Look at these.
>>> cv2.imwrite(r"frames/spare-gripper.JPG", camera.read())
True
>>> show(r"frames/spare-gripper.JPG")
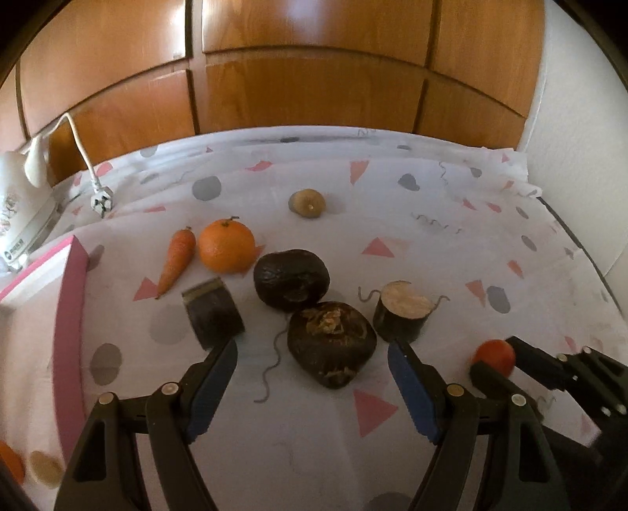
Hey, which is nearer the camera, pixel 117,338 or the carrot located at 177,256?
pixel 117,338
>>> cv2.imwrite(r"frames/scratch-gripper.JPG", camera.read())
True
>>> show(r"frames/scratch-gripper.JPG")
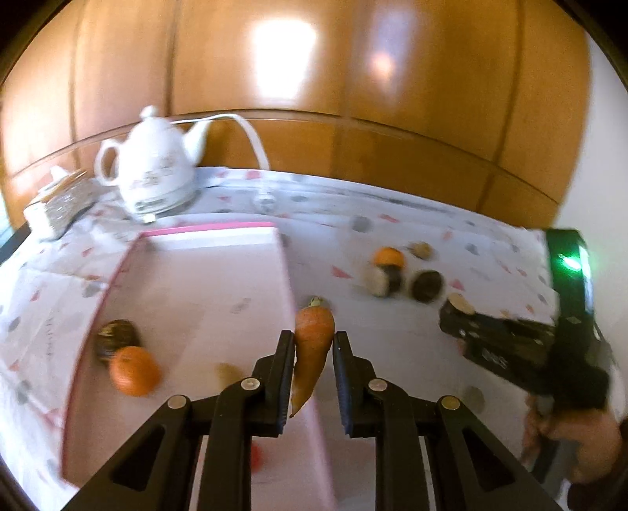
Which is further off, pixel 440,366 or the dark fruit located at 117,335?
pixel 440,366
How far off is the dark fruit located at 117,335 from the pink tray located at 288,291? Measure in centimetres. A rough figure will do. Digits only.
17
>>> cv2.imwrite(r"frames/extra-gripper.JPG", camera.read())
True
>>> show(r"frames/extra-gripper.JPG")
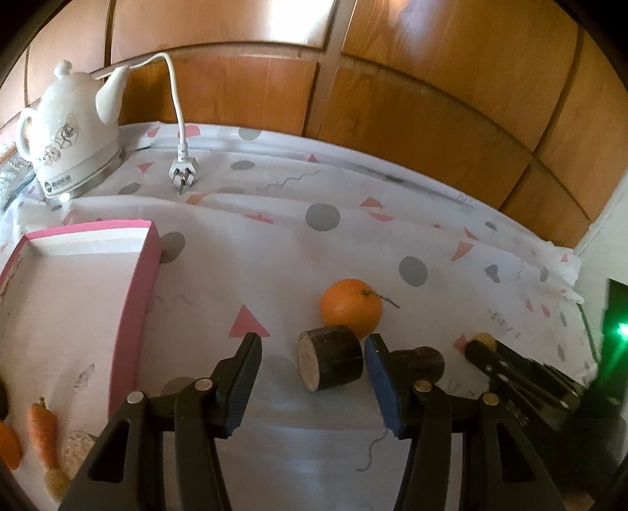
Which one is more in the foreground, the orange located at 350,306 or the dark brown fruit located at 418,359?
dark brown fruit
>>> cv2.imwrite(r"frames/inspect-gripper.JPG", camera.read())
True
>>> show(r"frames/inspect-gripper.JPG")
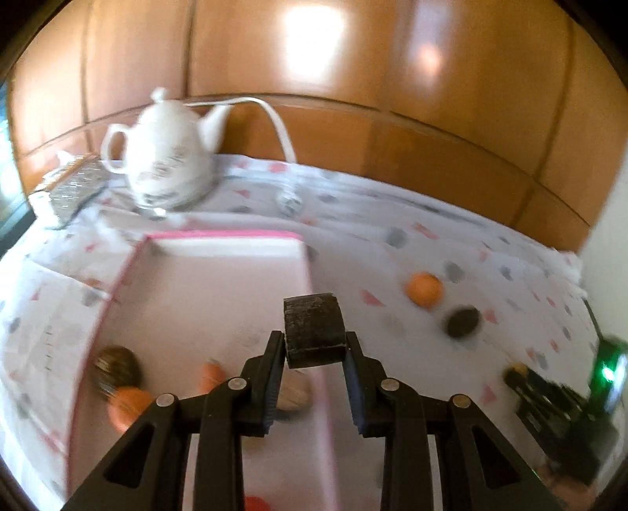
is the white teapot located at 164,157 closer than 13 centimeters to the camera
Nope.
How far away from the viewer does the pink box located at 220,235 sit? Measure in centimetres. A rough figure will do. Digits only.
25
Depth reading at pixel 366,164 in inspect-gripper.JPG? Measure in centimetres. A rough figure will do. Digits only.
41
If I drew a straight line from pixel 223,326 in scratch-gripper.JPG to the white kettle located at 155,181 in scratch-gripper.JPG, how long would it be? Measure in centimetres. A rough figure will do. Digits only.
27
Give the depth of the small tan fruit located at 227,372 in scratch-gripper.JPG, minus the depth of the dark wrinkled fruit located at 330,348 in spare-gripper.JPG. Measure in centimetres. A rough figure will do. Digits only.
4
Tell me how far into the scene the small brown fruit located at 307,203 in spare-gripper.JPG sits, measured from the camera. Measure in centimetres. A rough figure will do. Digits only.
20
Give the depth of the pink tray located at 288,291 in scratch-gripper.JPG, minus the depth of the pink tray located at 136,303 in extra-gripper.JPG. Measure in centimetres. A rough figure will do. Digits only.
12
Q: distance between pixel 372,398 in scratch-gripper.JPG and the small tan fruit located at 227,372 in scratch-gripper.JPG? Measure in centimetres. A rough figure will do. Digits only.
12
